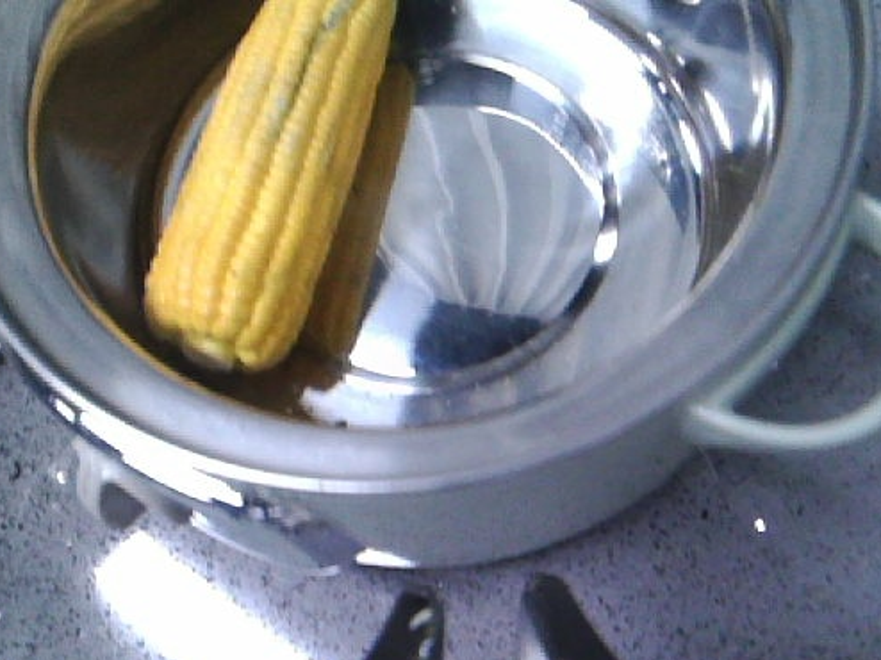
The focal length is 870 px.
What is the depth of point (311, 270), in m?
0.270
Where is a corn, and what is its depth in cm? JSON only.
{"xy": [243, 245], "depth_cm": 25.5}
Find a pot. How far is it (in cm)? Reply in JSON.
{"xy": [628, 209], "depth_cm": 30.3}
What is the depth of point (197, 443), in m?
0.196
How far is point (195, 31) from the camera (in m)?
0.288
